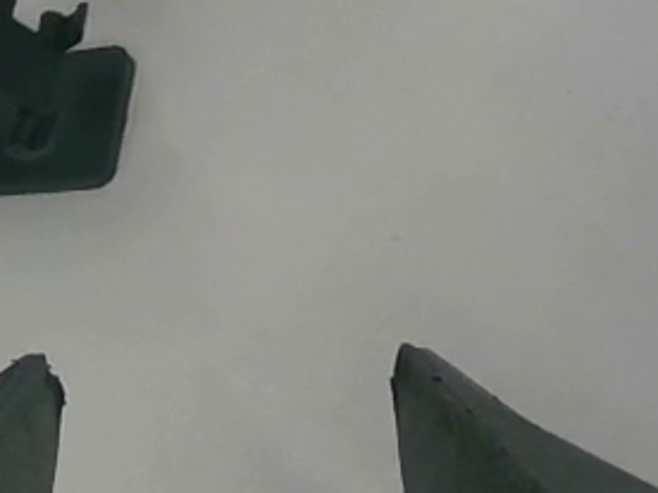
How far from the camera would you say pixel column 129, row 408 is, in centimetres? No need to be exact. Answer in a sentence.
The distance from the camera to pixel column 129, row 408 is 34 cm.
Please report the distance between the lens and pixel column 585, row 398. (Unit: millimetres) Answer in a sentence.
Pixel column 585, row 398 lies at roughly 301 mm from the camera.
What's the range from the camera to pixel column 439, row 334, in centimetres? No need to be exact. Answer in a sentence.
Pixel column 439, row 334 is at a depth of 32 cm.
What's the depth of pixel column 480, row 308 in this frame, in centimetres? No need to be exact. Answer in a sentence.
Pixel column 480, row 308 has a depth from the camera of 32 cm.
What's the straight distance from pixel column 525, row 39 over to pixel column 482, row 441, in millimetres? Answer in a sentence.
distance from pixel column 525, row 39 to pixel column 482, row 441 is roughly 288 mm
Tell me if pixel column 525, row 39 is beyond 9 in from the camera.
yes
